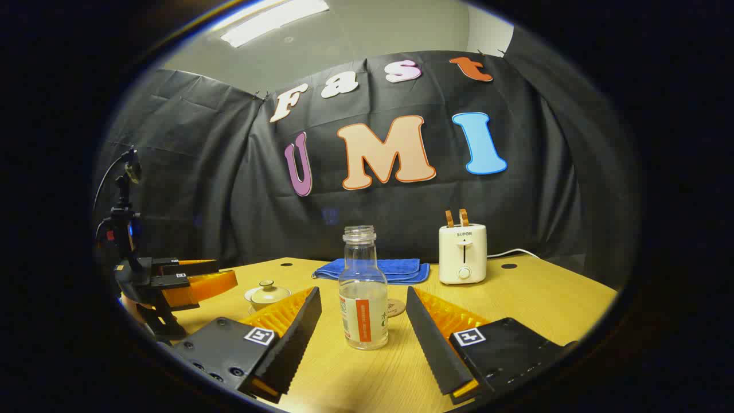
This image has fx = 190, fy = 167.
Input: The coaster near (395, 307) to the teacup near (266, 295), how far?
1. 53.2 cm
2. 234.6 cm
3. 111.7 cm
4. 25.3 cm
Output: 4.
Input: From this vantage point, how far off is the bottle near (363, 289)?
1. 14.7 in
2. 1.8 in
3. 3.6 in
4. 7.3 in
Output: 4.
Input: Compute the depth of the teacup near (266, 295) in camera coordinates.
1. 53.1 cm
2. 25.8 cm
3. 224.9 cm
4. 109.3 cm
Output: 2.
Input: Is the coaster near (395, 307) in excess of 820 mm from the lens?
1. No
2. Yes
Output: 1.
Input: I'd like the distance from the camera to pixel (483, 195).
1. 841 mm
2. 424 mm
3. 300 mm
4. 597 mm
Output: 4.
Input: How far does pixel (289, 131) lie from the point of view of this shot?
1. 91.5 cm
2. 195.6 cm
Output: 1.
